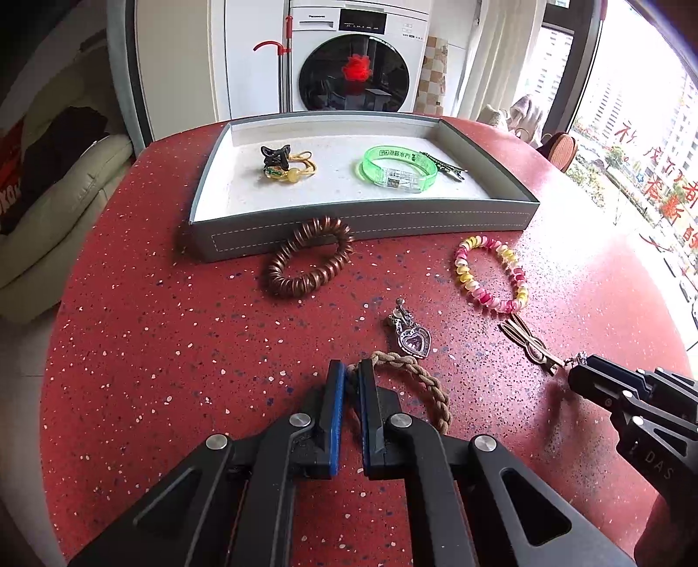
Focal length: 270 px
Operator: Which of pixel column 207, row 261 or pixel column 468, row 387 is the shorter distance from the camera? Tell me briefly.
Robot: Pixel column 468, row 387, by the look of it.
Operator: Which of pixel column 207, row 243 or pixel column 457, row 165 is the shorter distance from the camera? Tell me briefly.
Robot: Pixel column 207, row 243, by the look of it.
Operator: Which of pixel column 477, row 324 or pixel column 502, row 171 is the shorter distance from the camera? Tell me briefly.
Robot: Pixel column 477, row 324, by the look of it.
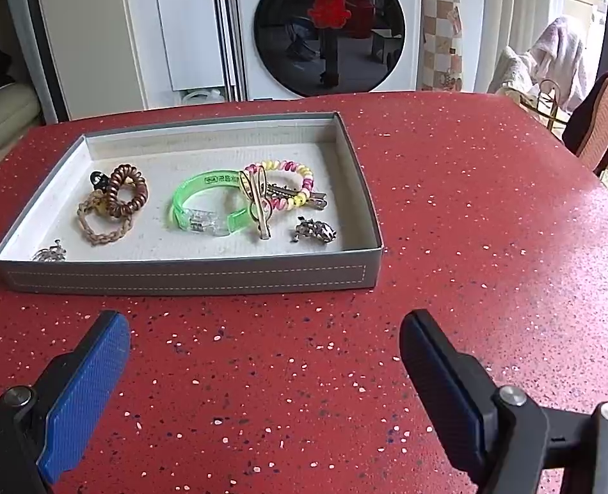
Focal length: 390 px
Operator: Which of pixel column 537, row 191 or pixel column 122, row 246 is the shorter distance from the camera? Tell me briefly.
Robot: Pixel column 122, row 246, by the look of it.
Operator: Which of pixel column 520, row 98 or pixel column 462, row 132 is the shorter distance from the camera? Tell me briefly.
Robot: Pixel column 462, row 132, by the look of it.
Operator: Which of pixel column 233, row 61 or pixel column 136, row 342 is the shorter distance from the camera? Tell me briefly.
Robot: Pixel column 136, row 342, by the look of it.
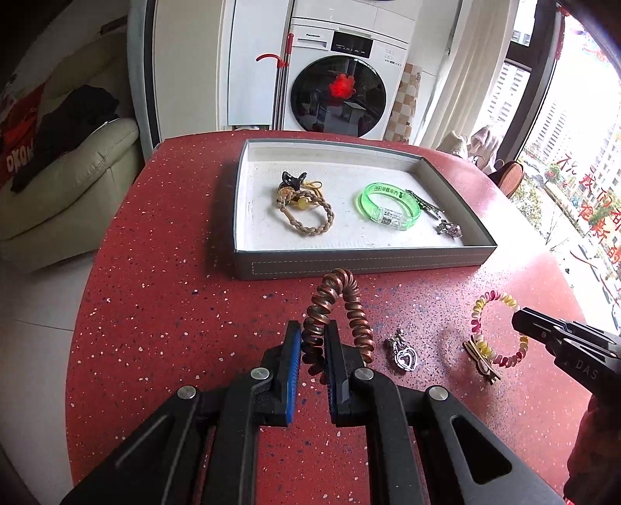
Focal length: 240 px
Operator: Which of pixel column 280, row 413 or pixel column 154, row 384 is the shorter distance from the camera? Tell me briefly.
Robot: Pixel column 280, row 413, by the look of it.
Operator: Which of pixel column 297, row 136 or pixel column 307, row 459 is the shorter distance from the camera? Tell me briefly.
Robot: Pixel column 307, row 459, by the look of it.
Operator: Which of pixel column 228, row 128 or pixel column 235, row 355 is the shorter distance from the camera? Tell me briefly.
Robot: Pixel column 235, row 355, by the look of it.
